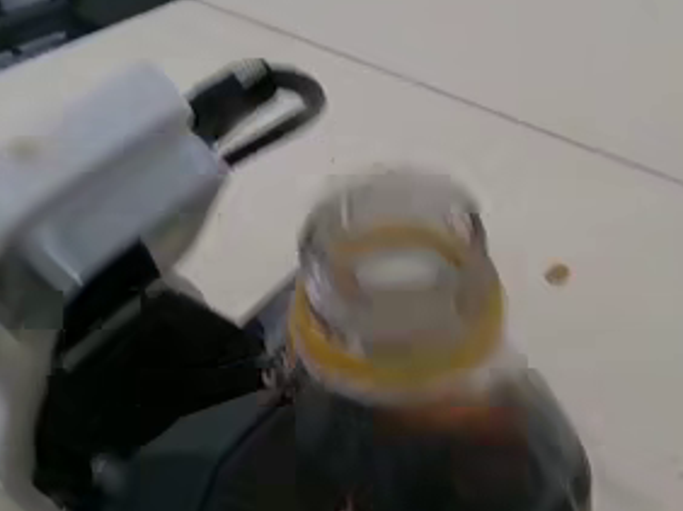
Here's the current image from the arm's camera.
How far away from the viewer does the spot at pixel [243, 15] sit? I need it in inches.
28.9 in
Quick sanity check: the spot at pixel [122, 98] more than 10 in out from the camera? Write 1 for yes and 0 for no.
0
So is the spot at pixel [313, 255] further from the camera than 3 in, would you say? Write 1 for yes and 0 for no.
1
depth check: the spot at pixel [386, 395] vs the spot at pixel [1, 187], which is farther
the spot at pixel [1, 187]
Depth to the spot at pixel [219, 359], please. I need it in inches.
8.8 in
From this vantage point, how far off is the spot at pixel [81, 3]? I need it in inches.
45.6 in
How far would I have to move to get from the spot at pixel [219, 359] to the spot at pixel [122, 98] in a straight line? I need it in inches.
2.7 in
